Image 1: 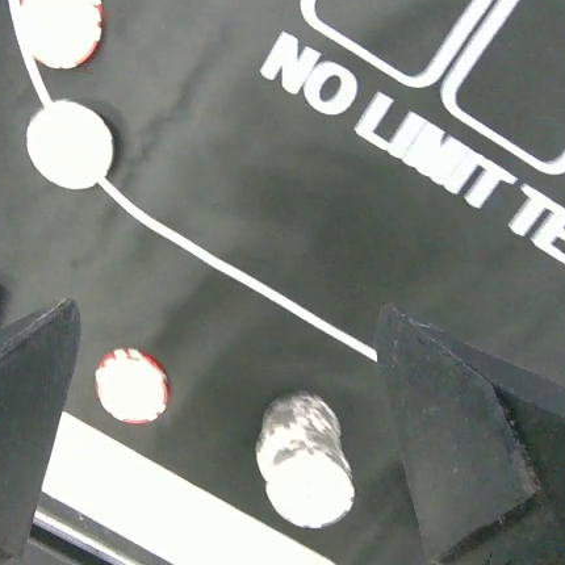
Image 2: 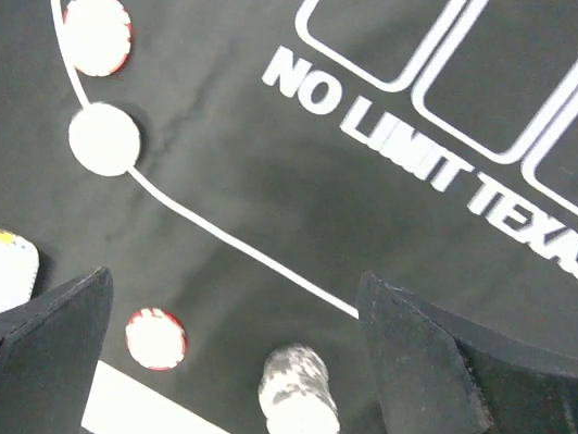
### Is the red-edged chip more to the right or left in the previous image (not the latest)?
left

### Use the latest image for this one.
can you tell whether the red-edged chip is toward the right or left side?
left

